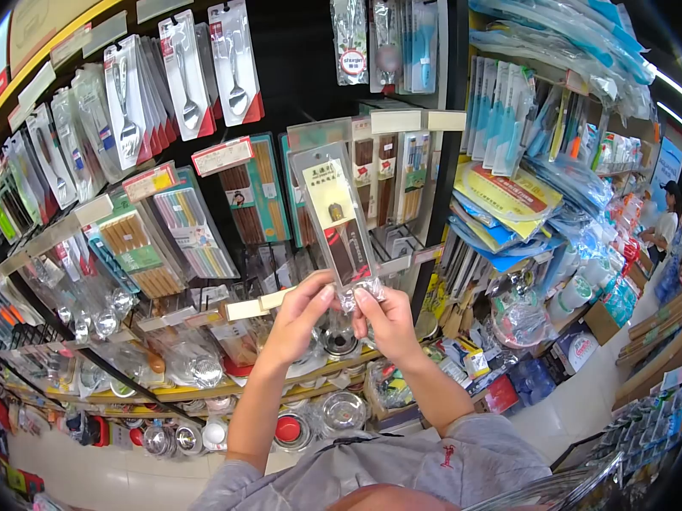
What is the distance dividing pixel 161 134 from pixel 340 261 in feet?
1.147

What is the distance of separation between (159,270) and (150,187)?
0.797 ft

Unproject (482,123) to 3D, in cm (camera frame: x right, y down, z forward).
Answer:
(35.0, -32.2, 51.6)

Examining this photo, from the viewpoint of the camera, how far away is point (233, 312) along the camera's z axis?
1.770 ft

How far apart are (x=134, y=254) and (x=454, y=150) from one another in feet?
2.360

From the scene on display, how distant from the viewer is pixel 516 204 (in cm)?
48.9

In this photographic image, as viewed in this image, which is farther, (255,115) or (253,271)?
(253,271)

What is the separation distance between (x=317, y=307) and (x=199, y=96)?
13.76 inches

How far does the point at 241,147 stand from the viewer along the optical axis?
1.128 ft

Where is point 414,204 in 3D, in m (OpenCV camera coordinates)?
(0.193, -0.133, 0.655)

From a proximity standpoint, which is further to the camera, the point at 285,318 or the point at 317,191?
the point at 285,318

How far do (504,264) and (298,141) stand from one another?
509 millimetres

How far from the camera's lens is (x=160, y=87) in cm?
28.9

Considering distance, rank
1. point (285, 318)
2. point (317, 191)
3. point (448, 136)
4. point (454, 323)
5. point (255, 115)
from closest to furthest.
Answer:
point (317, 191), point (285, 318), point (255, 115), point (448, 136), point (454, 323)

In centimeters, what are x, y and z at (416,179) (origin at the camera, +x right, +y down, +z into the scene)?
(18.1, -18.0, 58.7)

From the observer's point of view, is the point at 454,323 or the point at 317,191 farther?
the point at 454,323

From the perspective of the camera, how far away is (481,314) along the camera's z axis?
46.08 inches

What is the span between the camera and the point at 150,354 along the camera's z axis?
0.751 metres

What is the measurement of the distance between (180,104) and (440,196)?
0.560m

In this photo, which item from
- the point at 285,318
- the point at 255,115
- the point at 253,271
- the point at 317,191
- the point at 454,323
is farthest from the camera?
the point at 454,323

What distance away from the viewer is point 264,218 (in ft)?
2.072

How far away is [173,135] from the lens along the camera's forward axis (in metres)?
0.347

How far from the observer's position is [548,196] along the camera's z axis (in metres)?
0.494
